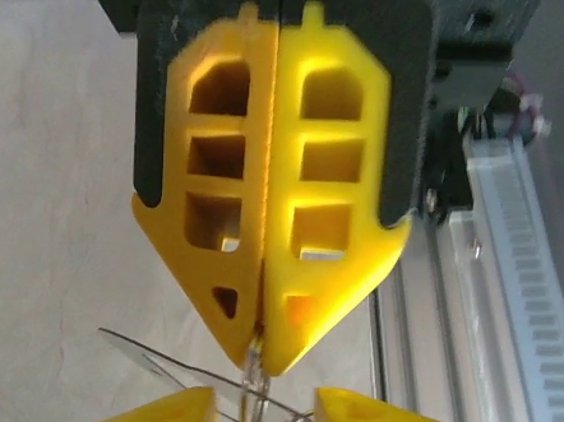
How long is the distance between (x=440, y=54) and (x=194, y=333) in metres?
0.304

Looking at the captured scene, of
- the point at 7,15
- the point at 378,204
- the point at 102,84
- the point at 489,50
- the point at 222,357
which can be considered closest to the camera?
the point at 378,204

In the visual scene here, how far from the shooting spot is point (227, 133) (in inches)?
3.39

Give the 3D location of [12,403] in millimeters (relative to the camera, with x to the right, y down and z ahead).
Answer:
(-202, 144, 359)

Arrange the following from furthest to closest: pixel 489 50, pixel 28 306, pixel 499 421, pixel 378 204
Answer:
pixel 28 306 → pixel 499 421 → pixel 489 50 → pixel 378 204

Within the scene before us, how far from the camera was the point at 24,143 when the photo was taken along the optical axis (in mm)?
493

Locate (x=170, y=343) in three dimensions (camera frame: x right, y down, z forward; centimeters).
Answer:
(-8.5, 10.1, 37.3)

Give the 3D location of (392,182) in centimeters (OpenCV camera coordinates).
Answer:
(1.8, -0.5, 8.4)

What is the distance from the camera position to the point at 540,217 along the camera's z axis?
1.319 feet

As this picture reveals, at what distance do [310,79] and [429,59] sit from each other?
1.9 centimetres

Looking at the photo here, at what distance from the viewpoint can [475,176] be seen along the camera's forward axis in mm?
427

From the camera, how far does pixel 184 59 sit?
0.283 ft

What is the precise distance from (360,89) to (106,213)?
0.395 metres

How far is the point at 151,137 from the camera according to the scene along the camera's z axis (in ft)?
0.290

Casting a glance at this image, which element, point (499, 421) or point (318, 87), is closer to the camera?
point (318, 87)

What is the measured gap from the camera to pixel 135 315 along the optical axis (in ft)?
1.272

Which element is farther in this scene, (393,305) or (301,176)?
(393,305)

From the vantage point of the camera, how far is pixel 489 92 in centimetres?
13.3

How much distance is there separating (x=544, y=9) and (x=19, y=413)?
60.2 centimetres

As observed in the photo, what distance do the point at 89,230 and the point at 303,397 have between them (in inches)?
9.15

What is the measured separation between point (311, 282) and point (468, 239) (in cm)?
34.2

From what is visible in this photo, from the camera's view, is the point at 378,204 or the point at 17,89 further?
the point at 17,89

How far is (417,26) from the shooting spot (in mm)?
82
